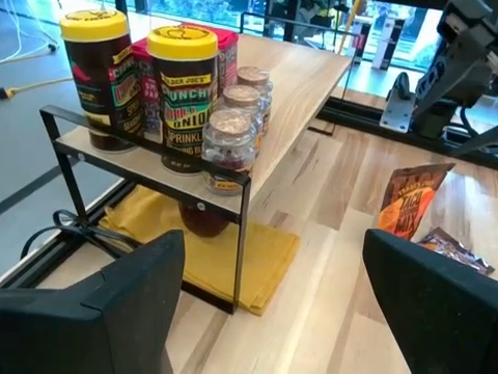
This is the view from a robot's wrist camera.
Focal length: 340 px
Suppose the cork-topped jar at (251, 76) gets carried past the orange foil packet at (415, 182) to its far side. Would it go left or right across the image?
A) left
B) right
B)
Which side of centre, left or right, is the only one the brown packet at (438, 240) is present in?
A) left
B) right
B)
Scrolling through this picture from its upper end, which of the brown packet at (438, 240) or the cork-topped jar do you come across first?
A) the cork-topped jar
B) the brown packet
A)
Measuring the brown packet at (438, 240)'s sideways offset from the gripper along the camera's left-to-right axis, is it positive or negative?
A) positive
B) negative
A)
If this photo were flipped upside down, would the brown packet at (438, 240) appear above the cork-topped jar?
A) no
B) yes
B)
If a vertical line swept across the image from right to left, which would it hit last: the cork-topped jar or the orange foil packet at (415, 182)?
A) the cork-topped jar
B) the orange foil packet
A)
